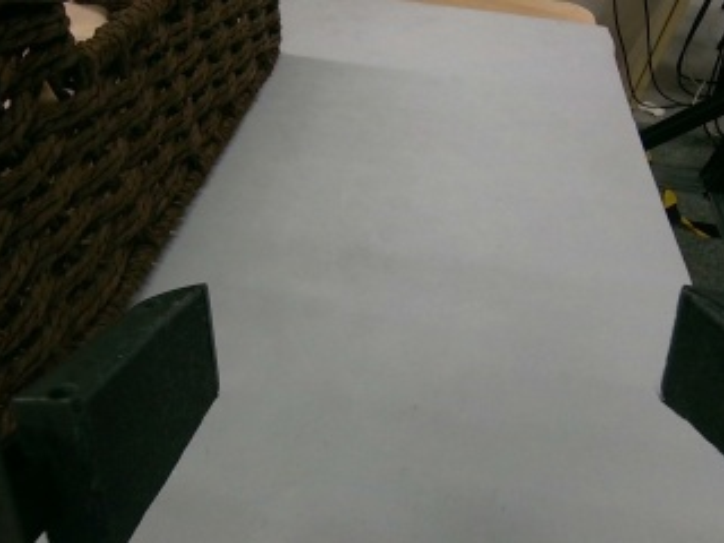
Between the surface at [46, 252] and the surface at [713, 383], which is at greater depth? the surface at [46, 252]
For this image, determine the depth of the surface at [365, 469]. 16.2 centimeters
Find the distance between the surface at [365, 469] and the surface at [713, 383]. 11.3 centimeters
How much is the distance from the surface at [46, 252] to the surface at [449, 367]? 13.9 centimeters
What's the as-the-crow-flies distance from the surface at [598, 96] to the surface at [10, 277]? 33.9 centimeters
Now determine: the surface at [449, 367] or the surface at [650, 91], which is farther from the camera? the surface at [650, 91]
